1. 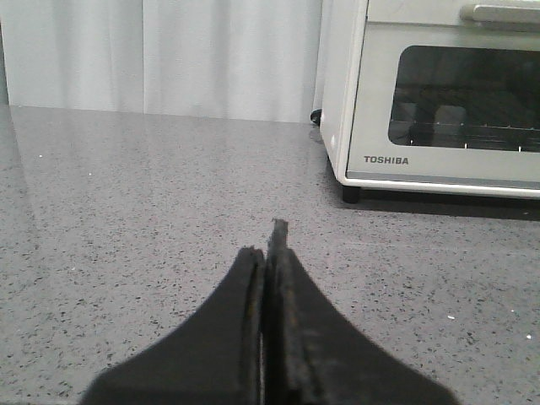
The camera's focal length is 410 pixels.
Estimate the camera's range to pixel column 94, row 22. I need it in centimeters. approx. 69.9 centimetres
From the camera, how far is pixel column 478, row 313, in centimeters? approx. 26.6 centimetres
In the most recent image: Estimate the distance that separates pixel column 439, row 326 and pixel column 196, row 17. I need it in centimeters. approx. 61.4 centimetres
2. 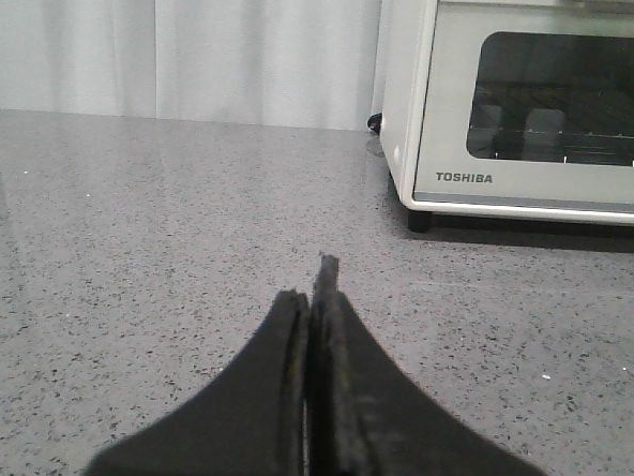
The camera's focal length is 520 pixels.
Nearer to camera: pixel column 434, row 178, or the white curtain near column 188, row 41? pixel column 434, row 178
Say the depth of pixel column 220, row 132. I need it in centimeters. approx. 70.7 centimetres
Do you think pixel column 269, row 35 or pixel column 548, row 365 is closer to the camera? pixel column 548, row 365
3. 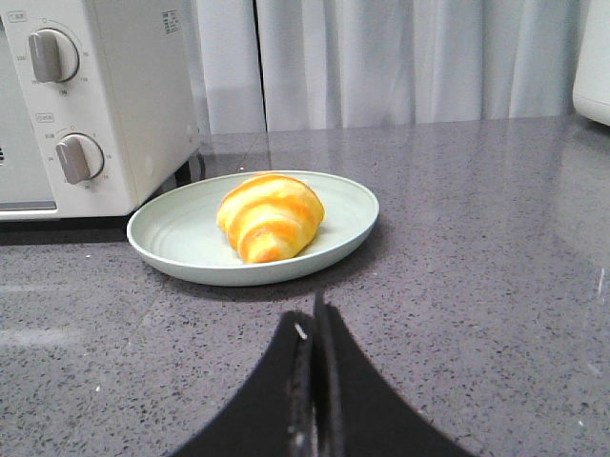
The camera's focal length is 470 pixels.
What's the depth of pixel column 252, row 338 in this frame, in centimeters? approx. 26.6 centimetres
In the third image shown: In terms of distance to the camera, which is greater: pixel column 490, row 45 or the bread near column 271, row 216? pixel column 490, row 45
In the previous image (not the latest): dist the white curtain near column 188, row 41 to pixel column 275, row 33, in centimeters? approx. 11.8 centimetres
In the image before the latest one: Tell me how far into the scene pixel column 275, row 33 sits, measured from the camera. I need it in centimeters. approx. 69.5 centimetres
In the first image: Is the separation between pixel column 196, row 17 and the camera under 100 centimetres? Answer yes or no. yes
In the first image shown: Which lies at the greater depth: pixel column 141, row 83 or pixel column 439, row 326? pixel column 141, row 83
